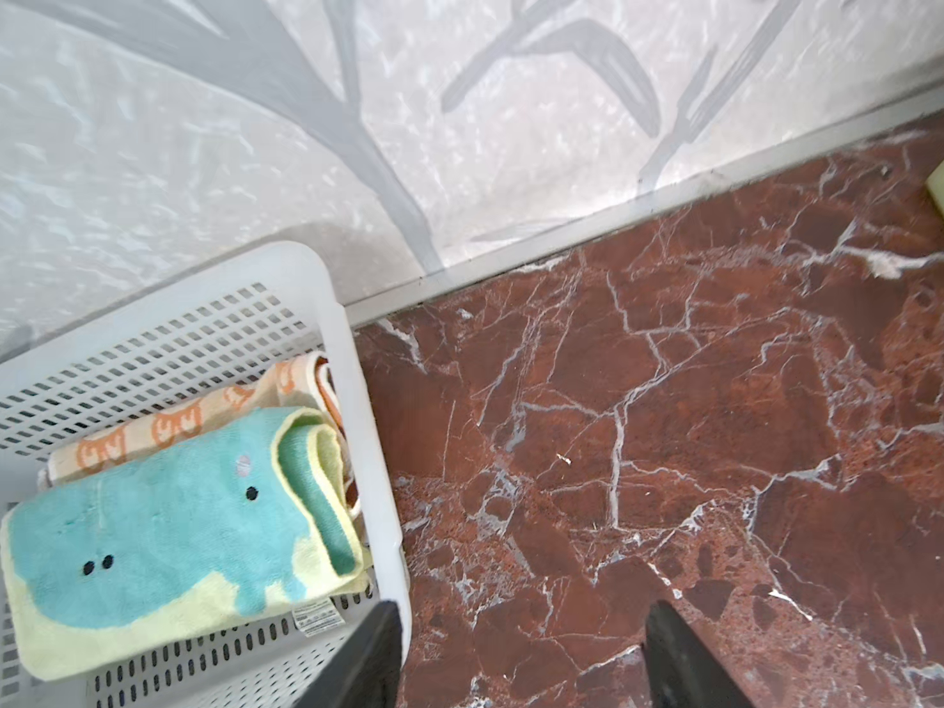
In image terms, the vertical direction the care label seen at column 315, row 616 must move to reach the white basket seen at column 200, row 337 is up.
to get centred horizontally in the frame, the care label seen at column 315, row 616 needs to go right.
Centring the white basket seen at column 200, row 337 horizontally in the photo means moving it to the right.
